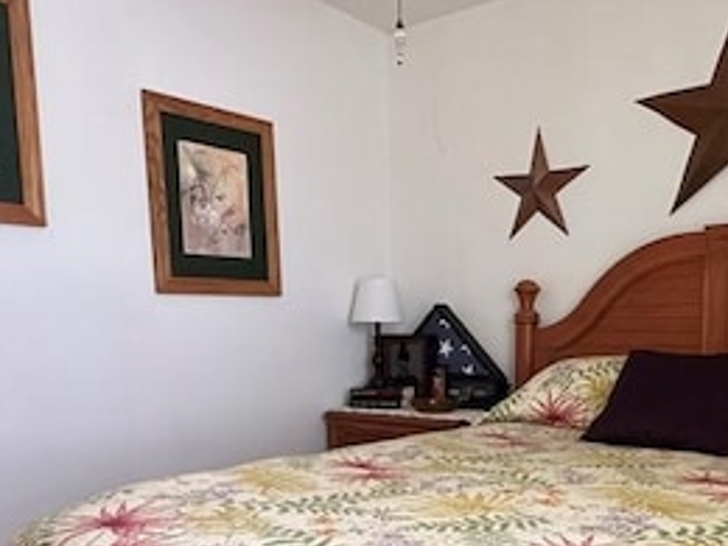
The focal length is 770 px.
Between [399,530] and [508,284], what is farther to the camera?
[508,284]

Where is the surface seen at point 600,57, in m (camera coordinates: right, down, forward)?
(0.96, -0.83, 3.11)

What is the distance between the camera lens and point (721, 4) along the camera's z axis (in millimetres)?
2792

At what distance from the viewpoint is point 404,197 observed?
3.76 m

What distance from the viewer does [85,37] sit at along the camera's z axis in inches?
111

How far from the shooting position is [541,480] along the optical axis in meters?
1.57

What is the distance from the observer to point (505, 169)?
3.38 m

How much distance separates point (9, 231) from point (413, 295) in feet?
5.66

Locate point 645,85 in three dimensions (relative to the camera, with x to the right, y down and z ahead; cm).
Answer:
(110, -70, 296)

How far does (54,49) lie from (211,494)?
5.85 ft

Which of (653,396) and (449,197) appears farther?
(449,197)

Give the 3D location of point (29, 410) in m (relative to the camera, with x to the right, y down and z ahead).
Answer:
(-1.02, 0.45, 2.54)

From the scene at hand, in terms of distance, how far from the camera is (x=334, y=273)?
11.6ft

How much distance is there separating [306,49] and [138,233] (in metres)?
1.16

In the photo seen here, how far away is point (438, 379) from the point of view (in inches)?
130

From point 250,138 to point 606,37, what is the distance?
1.45 metres

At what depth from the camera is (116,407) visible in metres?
2.74

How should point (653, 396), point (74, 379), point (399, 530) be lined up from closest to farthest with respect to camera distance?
point (399, 530)
point (653, 396)
point (74, 379)

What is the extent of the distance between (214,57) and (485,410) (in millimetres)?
1705

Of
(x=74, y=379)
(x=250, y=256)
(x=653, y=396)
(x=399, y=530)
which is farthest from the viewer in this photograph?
(x=250, y=256)

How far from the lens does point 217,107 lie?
3.15 metres

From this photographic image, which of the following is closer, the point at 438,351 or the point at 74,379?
the point at 74,379

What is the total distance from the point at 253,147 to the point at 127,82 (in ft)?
1.76
